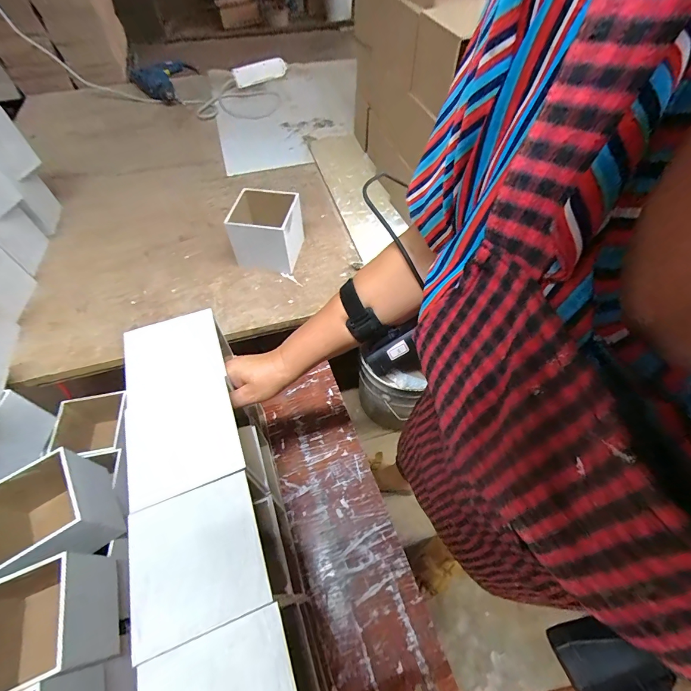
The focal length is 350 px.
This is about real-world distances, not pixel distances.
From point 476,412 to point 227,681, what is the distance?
0.270 m

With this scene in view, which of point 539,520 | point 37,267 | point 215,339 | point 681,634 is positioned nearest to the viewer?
point 681,634

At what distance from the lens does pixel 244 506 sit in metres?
0.318

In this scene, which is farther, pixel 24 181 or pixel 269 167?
pixel 269 167

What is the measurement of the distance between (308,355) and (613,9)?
0.339 m

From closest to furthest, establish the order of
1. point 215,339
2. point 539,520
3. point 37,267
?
point 539,520 → point 215,339 → point 37,267

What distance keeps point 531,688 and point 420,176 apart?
1.208 meters

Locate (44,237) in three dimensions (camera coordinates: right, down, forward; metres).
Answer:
(-0.644, -0.231, 0.740)

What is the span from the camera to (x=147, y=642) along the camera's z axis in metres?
0.263

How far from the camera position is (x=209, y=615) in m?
0.273

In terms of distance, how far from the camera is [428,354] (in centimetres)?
25.1

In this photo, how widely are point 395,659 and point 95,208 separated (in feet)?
3.687

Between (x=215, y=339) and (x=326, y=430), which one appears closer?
(x=215, y=339)

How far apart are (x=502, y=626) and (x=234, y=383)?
1025 mm

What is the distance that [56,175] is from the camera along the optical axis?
33.82 inches

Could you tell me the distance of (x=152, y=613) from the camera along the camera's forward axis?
272mm

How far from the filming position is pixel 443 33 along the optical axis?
1.849 feet

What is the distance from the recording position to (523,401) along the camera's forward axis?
17.7 cm

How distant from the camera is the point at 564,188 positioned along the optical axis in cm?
15.1

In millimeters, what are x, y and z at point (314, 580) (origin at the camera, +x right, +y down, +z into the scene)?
(-51, 382, 562)

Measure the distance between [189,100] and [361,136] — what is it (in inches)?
25.34

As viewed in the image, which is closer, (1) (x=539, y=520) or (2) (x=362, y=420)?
(1) (x=539, y=520)

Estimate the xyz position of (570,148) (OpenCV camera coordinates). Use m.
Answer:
(0.096, -0.084, 0.147)
